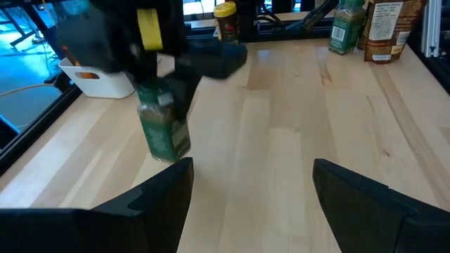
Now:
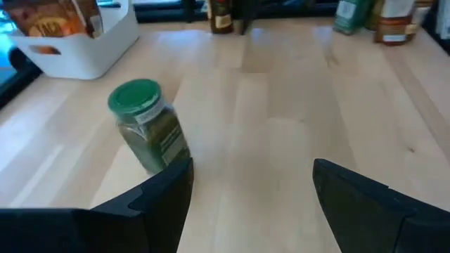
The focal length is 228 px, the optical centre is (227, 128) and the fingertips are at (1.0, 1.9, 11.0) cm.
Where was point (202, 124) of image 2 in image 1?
[212, 134]
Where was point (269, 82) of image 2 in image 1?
[271, 98]
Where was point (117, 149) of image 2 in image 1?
[145, 154]
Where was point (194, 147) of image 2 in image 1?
[205, 154]
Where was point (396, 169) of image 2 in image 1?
[374, 170]
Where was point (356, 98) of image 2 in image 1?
[344, 110]
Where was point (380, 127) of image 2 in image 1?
[363, 135]
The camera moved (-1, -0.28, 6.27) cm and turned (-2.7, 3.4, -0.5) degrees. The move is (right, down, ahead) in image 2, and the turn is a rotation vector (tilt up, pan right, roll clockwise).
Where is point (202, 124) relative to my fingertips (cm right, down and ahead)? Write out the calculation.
Match in image 1: (212, 134)
Lens distortion: small
With the camera's turn undone = (212, 134) rotated by (2.7, -3.4, 0.5) degrees = (198, 123)
Disparity in x = 198 - 202 = -4 px, too small to triangulate
Depth: about 30.4 cm
Right of the camera = (x - centre x) * depth / focal length = (202 - 227) * 30.4 / 228 = -3.3 cm
Down from the camera = (y - centre y) * depth / focal length = (124 - 128) * 30.4 / 228 = -0.5 cm
From the fingertips = (right, down, depth) - fingertips = (-3.3, -0.5, 30.4) - (1.0, 1.9, 11.0) = (-4.3, -2.4, 19.4) cm
Would closing now pinch that exact spot? no
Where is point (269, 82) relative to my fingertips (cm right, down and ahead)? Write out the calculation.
Match in image 1: (271, 98)
Lens distortion: small, but the shift is too small to rely on once the turn is undone
Depth: about 35.0 cm
Right of the camera: about 6.6 cm
Down from the camera: about -7.1 cm
From the fingertips = (right, down, depth) - fingertips = (6.6, -7.1, 35.0) - (1.0, 1.9, 11.0) = (5.6, -9.0, 24.0) cm
Would closing now pinch that exact spot? no
